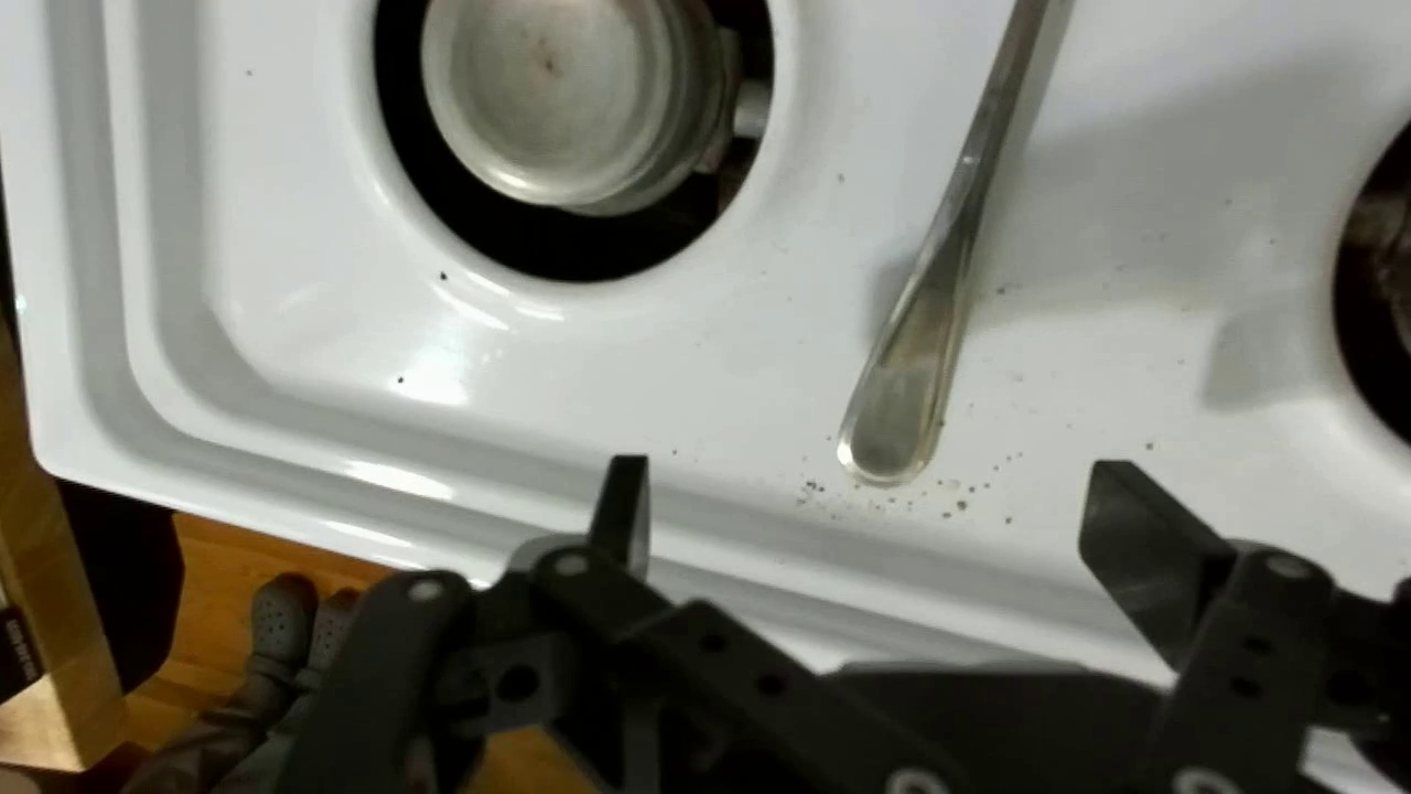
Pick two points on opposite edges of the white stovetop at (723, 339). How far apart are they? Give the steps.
Actual size ≈ 34.0 cm
Edge pixels: (22, 339), (1333, 339)
Size in the image = 1333 − 22 = 1311 px
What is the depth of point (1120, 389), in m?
0.196
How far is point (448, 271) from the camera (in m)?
0.220
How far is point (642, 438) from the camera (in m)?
0.225
